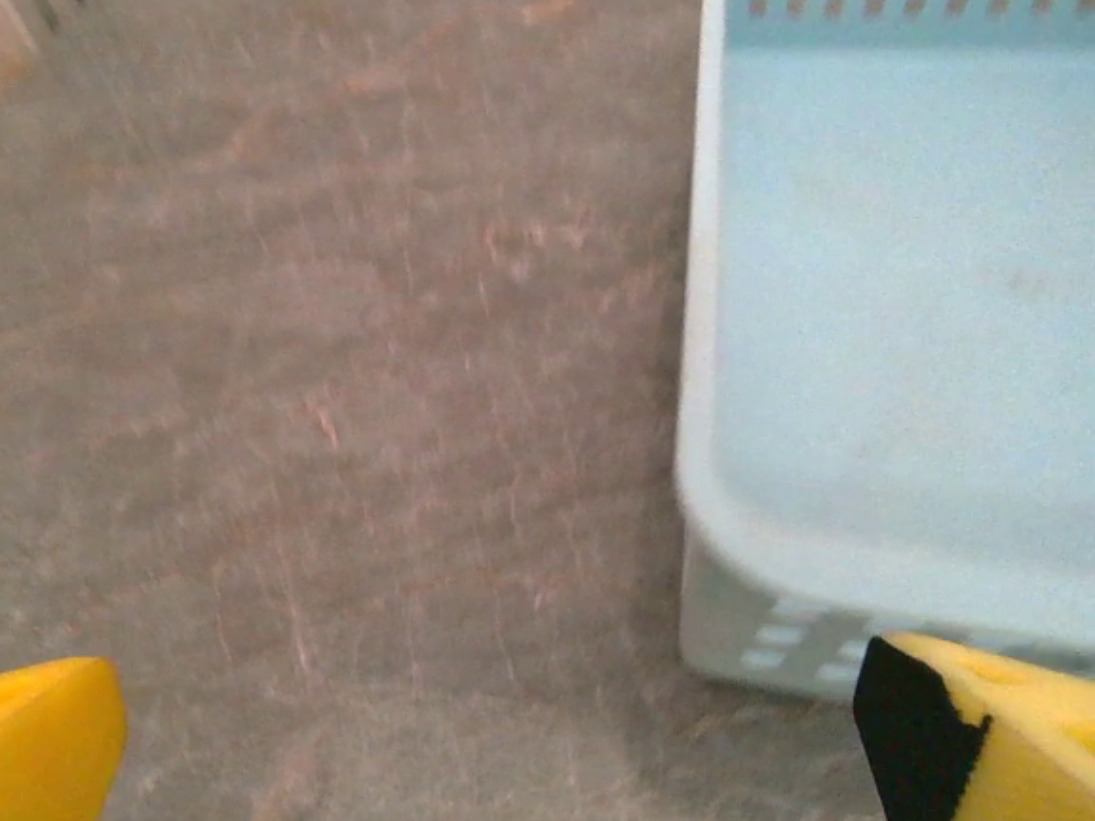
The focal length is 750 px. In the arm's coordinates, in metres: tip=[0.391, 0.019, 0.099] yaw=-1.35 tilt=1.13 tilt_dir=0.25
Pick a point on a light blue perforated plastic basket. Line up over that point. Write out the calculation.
Light blue perforated plastic basket: pixel (886, 434)
Where the gripper would land: (519, 807)
Gap right in the picture: about 0.101 m
Gap up in the picture: about 0.086 m
Picture right, in the arm's axes = (cos(yaw), sin(yaw)) = (cos(-1.35), sin(-1.35)) = (0.219, -0.976)
Picture up, in the arm's axes = (-sin(yaw), cos(yaw)) = (0.976, 0.219)
Move = gap right * picture right + gap up * picture up = 0.101 * (0.219, -0.976) + 0.086 * (0.976, 0.219) = (0.106, -0.080) m
Goal = tip + move = (0.391, 0.019) + (0.106, -0.080) = (0.497, -0.061) m
Distance to move = sqrt(0.106^2 + (-0.080)^2) = 0.133 m
Lined up already (within 0.02 m)? 0.133 >= 0.02, so no
